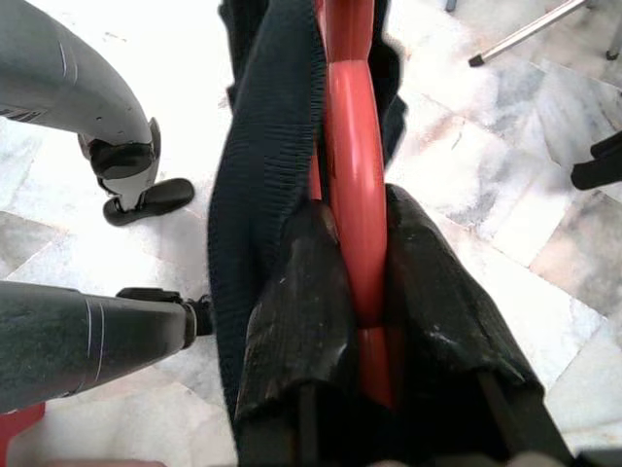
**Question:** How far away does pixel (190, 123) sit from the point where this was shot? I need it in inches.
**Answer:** 34.9in

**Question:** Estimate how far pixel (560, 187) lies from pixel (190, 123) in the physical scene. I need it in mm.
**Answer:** 928mm

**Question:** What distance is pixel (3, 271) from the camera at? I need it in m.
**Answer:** 0.777m

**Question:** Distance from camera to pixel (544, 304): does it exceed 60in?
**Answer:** no

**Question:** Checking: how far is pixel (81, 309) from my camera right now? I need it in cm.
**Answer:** 30.7cm

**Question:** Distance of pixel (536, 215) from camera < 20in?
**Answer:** no

